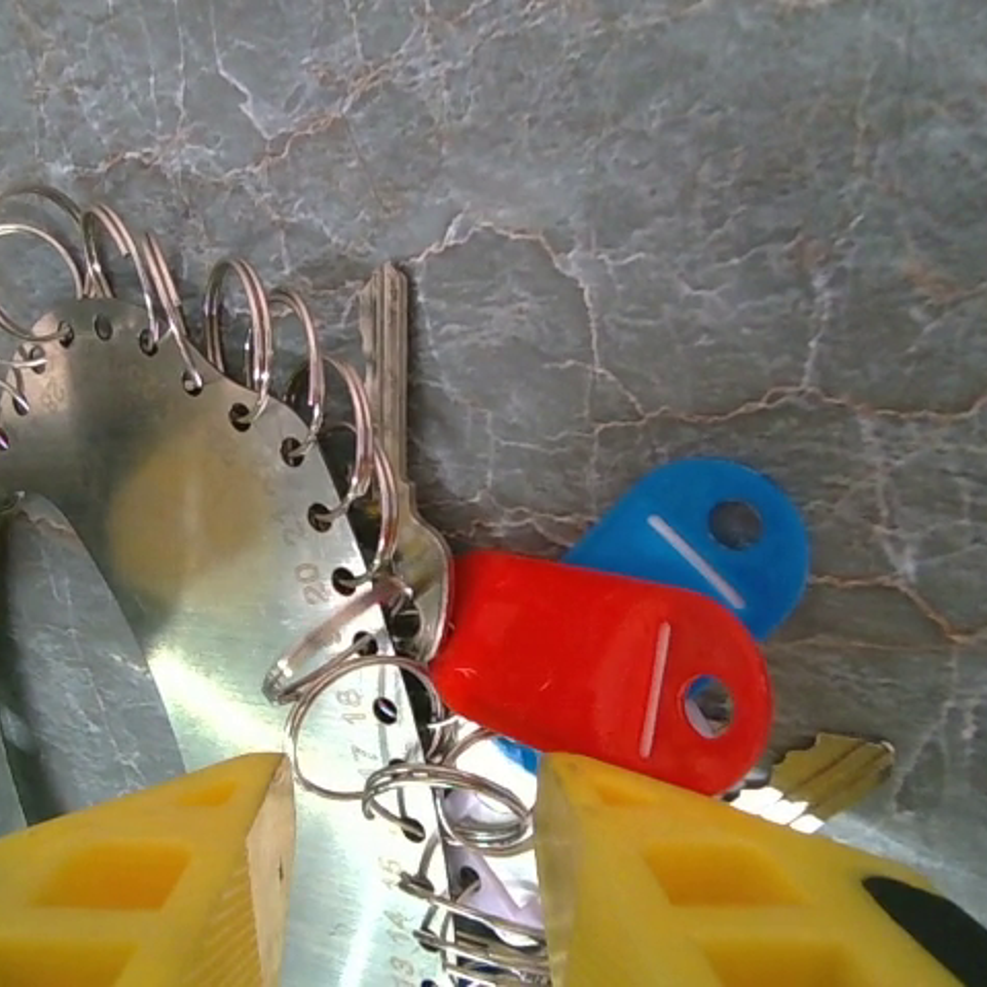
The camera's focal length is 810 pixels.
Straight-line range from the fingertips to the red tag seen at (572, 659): 24 mm.
